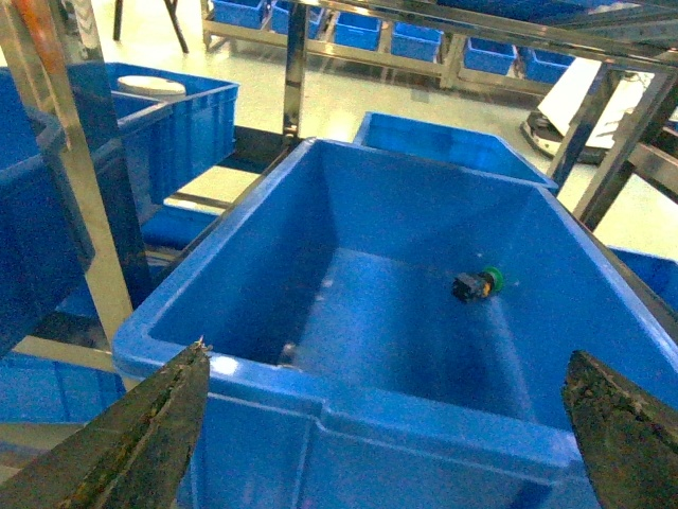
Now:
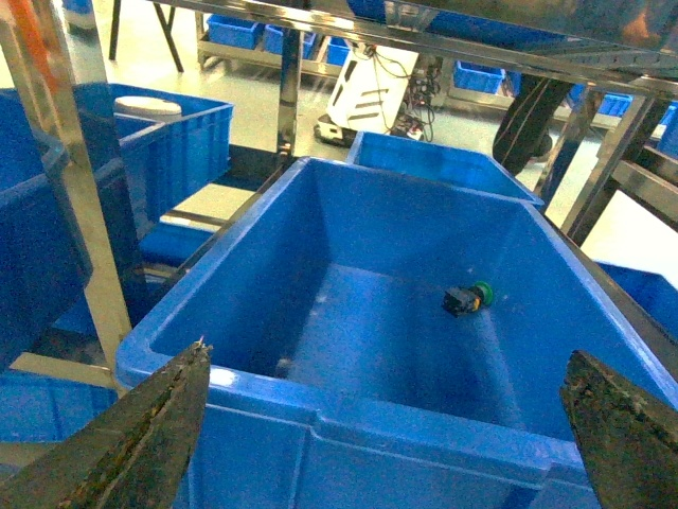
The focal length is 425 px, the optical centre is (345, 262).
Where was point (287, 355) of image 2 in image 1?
[293, 342]
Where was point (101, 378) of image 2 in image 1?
[105, 362]
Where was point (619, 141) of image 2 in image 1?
[636, 123]
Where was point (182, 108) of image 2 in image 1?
[186, 88]
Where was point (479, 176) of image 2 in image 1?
[490, 158]
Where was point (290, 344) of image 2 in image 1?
[296, 330]
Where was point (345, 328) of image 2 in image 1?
[352, 313]
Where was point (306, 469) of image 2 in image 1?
[311, 460]
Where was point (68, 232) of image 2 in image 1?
[65, 213]
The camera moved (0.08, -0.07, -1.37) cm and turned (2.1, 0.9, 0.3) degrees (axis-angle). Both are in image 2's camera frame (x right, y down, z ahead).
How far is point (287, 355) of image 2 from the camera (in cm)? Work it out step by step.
Same point in image 1: (293, 342)
Lens distortion: small
With the camera's turn undone = (293, 342) rotated by (-2.1, -0.9, -0.3) degrees = (286, 359)
Shift in y = 359 - 355 = 4 px, too small to triangulate
Depth by eye: about 50.9 cm
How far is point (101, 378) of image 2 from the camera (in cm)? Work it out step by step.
Same point in image 1: (105, 362)
Lens distortion: small
With the camera's turn undone = (105, 362) rotated by (-2.1, -0.9, -0.3) degrees = (94, 381)
Shift in x = 94 - 101 = -7 px, too small to triangulate
Depth by eye: about 45.6 cm
